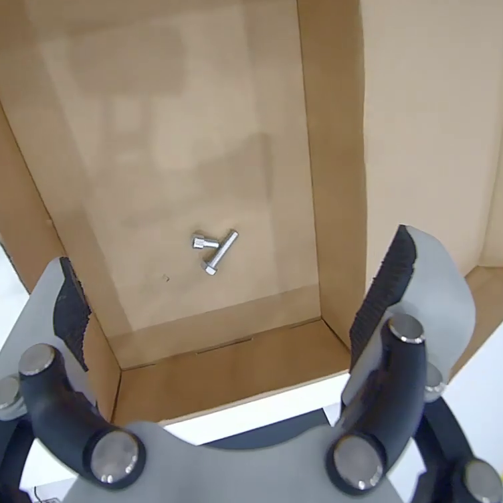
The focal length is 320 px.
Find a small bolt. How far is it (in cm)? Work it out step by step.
Location: (210, 267)
Edges: (206, 272), (232, 230)
Span in pixels = √((232 − 206)² + (272 − 230)²) = 49 px
Actual span ≈ 4.1 cm
Depth = focal length × actual span ÷ span in pixels = 320 × 4.1 ÷ 49 = 26.8 cm
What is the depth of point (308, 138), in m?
0.245
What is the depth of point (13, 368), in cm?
8.2
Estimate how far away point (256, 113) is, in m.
0.232
